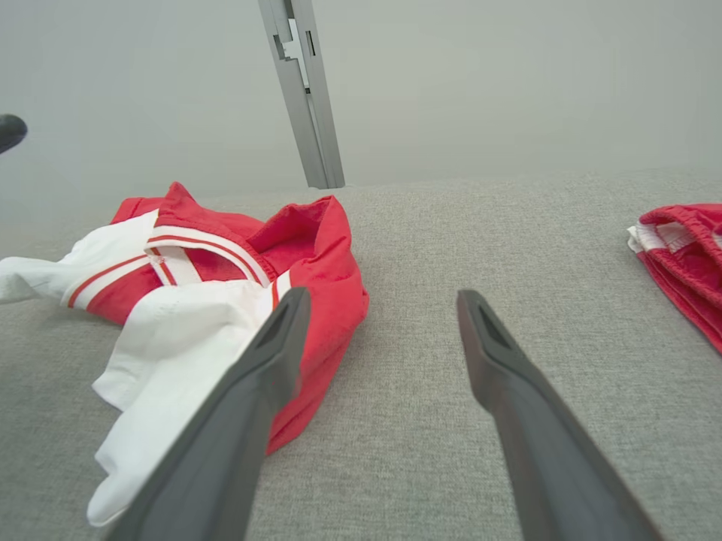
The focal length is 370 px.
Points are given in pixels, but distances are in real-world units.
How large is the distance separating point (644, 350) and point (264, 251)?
9.23 inches

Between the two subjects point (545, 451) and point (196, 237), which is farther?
point (196, 237)

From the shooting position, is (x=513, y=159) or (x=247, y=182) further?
(x=247, y=182)

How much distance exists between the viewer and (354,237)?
0.998 feet

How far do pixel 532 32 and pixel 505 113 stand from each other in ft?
0.383

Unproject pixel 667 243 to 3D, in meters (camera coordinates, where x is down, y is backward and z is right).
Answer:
(-0.017, -0.223, 0.192)

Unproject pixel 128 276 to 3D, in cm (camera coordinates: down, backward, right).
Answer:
(0.4, -25.4, -15.8)

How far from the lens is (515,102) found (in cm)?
58.5

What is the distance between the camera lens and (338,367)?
0.665 ft

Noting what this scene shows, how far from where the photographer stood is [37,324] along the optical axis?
0.276m

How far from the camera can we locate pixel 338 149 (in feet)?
2.212

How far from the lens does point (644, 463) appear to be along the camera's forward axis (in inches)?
5.72

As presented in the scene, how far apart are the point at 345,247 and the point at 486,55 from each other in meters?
0.502

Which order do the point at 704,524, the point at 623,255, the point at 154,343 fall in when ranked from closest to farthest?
the point at 704,524 → the point at 154,343 → the point at 623,255

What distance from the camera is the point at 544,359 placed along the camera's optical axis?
189mm

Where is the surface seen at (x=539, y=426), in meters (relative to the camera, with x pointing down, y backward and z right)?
(0.028, -0.066, 0.032)

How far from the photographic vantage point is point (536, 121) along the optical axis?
23.52 inches

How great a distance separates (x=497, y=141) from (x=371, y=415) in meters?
0.579

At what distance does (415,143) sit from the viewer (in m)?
0.648

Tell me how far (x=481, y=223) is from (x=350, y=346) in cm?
15.6

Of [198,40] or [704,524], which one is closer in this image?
[704,524]

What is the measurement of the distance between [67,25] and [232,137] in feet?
1.014

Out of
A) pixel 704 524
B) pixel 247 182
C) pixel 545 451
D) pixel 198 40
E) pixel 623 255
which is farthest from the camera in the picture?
pixel 247 182
